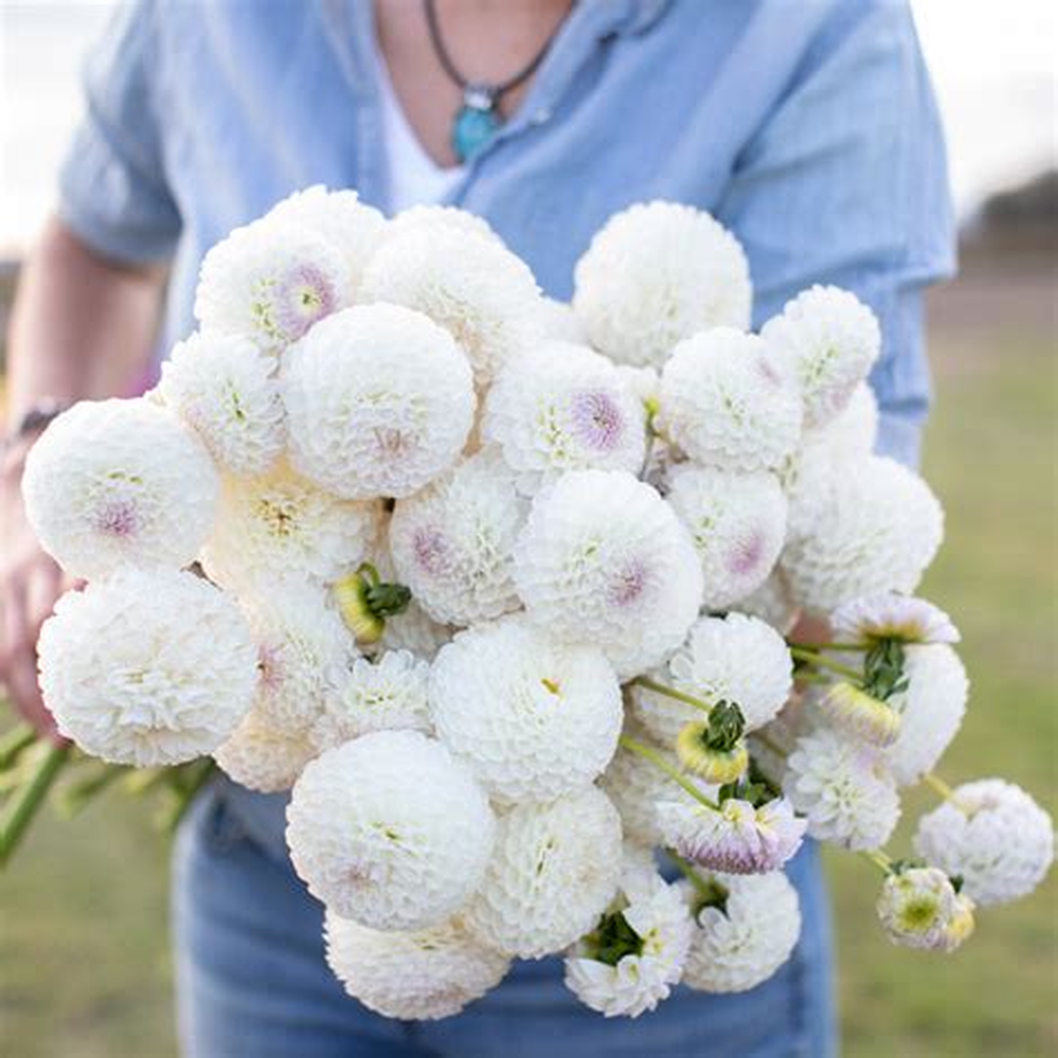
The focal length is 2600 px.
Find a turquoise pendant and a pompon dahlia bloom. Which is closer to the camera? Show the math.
Turquoise pendant: pixel (474, 121), depth ≈ 125.0 cm
Pompon dahlia bloom: pixel (148, 668), depth ≈ 93.1 cm
Comparison: 93.1 < 125.0
Closer: pompon dahlia bloom
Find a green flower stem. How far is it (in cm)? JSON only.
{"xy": [668, 771], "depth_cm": 97.6}
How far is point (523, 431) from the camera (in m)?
0.976
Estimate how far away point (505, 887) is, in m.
0.969
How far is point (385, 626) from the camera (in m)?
0.988
